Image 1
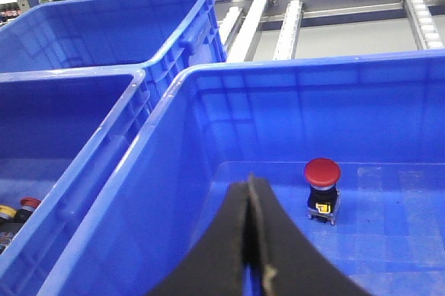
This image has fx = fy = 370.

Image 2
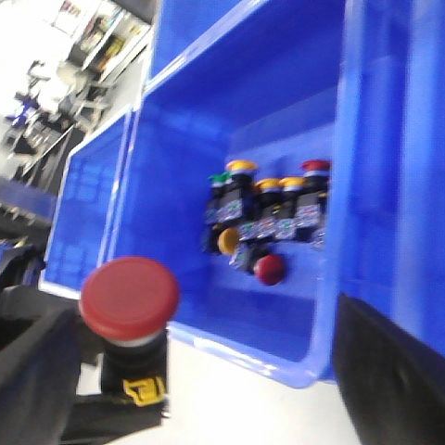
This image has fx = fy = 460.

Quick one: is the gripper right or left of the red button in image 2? Right.
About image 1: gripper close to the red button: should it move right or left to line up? Right.
